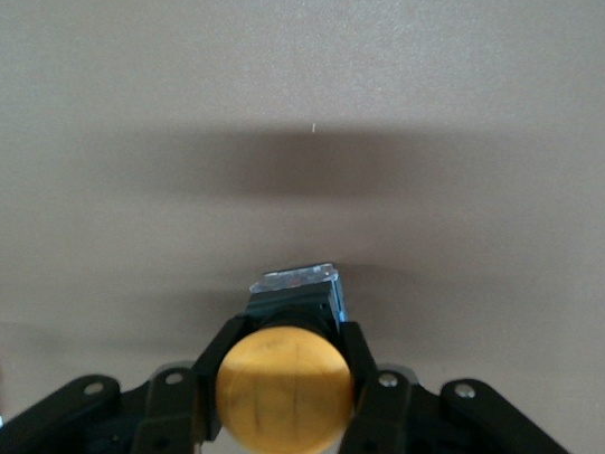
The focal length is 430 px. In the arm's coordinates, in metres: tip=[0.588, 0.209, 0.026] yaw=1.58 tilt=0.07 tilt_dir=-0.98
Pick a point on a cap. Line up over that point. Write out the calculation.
Cap: pixel (285, 387)
Where the gripper would land: (296, 344)
Offset right in the image: about 0.002 m
Offset up in the image: about 0.012 m (as if seen from straight overhead; perspective puts the point's pixel below the landing spot)
Image right, in the arm's axes = (cos(yaw), sin(yaw)) = (cos(1.58), sin(1.58)) = (-0.009, 1.000)
Image up, in the arm's axes = (-sin(yaw), cos(yaw)) = (-1.000, -0.009)
Move = offset right * image right + offset up * image up = 0.002 * (-0.009, 1.000) + 0.012 * (-1.000, -0.009) = (-0.012, 0.002) m
Goal = tip + move = (0.588, 0.209) + (-0.012, 0.002) = (0.576, 0.211) m
Distance to move = sqrt((-0.012)^2 + 0.002^2) = 0.012 m
Lined up to begin with (within 0.02 m)? 0.012 < 0.02, so yes
